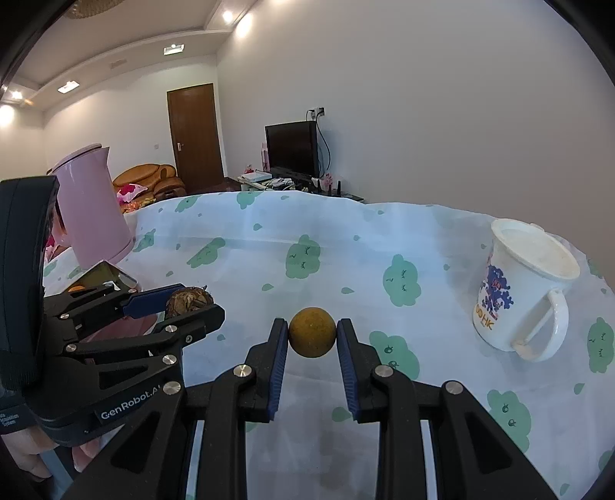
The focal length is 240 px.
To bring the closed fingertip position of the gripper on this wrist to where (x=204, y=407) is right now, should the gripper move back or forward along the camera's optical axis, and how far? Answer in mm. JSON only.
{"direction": "back", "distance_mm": 67}

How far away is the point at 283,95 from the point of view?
1.79 meters

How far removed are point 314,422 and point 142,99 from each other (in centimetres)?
470.7

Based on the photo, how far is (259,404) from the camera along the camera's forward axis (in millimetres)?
65

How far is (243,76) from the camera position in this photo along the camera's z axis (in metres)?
2.23

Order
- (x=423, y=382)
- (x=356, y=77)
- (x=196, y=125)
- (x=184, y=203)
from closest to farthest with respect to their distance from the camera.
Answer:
(x=423, y=382) → (x=184, y=203) → (x=356, y=77) → (x=196, y=125)

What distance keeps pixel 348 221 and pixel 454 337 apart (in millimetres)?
185

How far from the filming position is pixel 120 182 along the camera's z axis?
8.565 ft

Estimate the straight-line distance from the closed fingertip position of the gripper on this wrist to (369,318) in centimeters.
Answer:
9.7

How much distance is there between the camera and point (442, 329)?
18.9 centimetres

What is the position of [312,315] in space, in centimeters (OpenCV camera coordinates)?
(0.1, 2.6, 12.1)

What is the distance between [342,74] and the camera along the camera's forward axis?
1.19 metres

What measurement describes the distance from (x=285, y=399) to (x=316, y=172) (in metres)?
1.69

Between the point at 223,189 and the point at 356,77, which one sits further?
the point at 223,189

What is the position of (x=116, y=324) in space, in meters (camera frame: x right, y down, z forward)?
(-0.185, 0.056, 0.163)

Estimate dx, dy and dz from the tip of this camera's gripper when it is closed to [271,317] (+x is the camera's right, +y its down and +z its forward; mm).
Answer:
(-38, 13, 87)

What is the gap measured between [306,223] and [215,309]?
19.0 cm

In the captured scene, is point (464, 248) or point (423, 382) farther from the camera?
point (464, 248)

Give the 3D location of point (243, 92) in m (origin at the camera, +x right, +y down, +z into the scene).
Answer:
(-0.885, -2.267, 2.387)

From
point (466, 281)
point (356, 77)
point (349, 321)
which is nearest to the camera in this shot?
point (349, 321)

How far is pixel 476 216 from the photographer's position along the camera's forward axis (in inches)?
9.91

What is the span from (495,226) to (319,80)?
5.939ft

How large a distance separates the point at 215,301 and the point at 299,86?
6.631 ft

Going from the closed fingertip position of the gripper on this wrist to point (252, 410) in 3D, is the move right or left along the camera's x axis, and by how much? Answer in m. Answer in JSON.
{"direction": "left", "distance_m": 0.020}

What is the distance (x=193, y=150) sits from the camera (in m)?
3.49

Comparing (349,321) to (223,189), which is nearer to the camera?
(349,321)

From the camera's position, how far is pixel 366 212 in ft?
0.95
